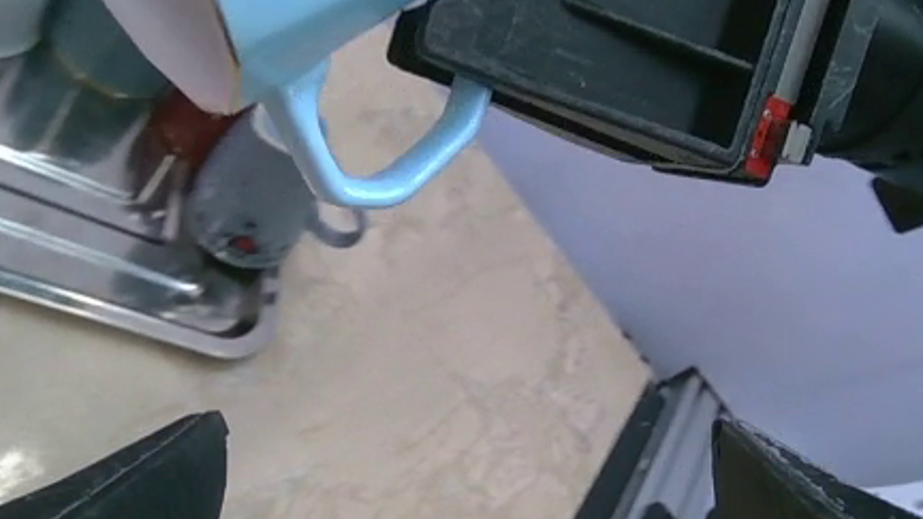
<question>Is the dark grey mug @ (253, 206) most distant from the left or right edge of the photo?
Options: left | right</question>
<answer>right</answer>
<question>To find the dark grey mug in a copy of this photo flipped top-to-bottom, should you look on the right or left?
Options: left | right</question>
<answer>left</answer>
